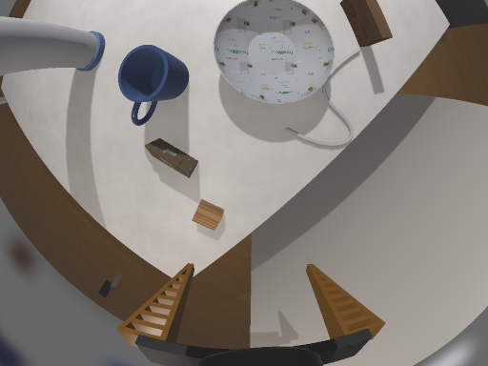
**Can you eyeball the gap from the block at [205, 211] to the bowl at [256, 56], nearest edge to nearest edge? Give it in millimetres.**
approx. 210 mm

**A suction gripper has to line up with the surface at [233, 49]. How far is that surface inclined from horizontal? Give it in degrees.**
approx. 39 deg

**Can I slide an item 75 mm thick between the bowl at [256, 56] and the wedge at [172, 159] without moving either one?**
yes

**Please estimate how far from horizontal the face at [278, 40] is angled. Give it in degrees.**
approx. 0 deg

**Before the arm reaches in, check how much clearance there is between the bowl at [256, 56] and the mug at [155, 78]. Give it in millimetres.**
approx. 53 mm

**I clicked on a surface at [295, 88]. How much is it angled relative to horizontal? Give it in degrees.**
approx. 43 deg

